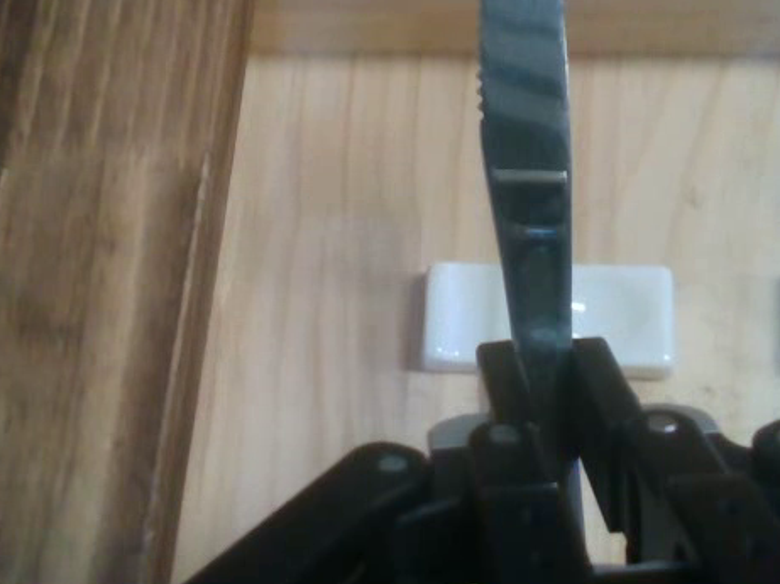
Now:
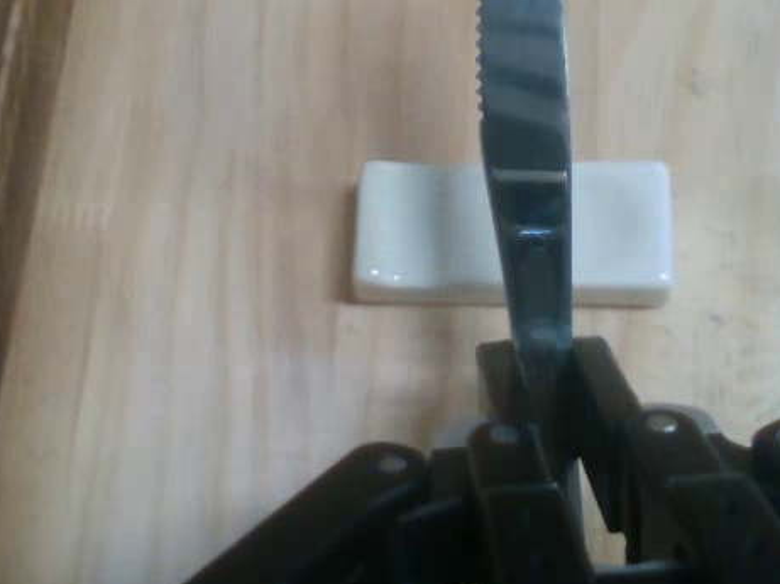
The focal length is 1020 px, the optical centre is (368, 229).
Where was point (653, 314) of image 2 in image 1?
[659, 385]
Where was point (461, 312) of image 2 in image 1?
hidden
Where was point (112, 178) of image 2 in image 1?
[229, 266]
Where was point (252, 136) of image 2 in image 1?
[340, 234]
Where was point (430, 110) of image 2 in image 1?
[482, 216]
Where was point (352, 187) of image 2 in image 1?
[420, 279]
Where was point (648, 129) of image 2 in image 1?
[657, 235]
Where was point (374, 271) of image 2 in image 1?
[439, 348]
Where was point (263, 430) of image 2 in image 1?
hidden
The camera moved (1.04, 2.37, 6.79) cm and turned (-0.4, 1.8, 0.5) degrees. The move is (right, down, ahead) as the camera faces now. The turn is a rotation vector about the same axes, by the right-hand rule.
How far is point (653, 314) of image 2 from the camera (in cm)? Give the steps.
In image 1: (659, 385)
Lens distortion: small
Without the rotation = (659, 385) rotated by (0.4, -1.8, -0.5) degrees = (626, 374)
Shift in y = 374 - 314 = 60 px
Pixels from centre = 374 - 229 = 145 px
Depth = (focal length * move down - pixels from centre * move ahead) / shift = (1020 * 2.37 - 145 * 6.79) / 60 = (2417.4 - 984.55) / 60 = 1432.85 / 60 = 23.9 cm
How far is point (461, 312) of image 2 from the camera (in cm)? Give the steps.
In image 1: hidden, so can't triangulate
Depth by eye ≈ 24.4 cm
